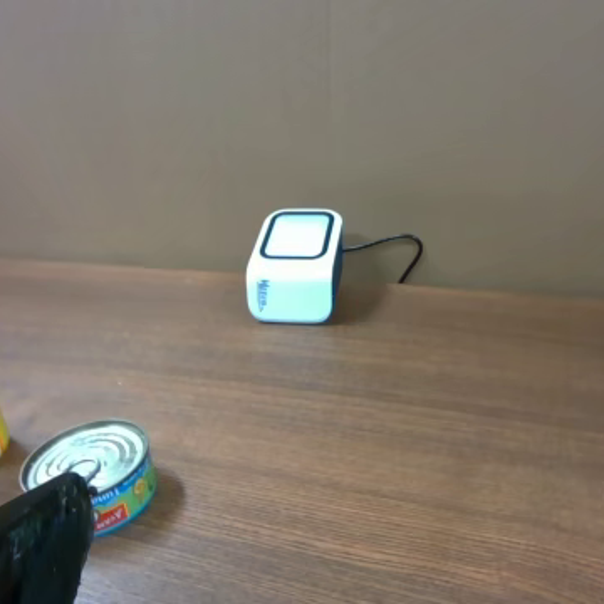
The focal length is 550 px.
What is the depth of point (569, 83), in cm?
52.6
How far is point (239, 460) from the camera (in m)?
0.378
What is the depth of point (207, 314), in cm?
59.2
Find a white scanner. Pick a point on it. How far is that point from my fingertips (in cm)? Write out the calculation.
Where the fingertips would meet: at (352, 499), depth ≈ 9.5 cm
White scanner: at (294, 265), depth ≈ 54.8 cm
Ahead = object depth − fingertip depth = 54.8 − 9.5 = 45.3 cm
Right of the fingertips ≈ -6.0 cm
Down from the fingertips ≈ -6.9 cm
Total distance = √(ahead² + right² + down²) = √(45.3² + (-6.0)² + (-6.9)²) = 46.2 cm
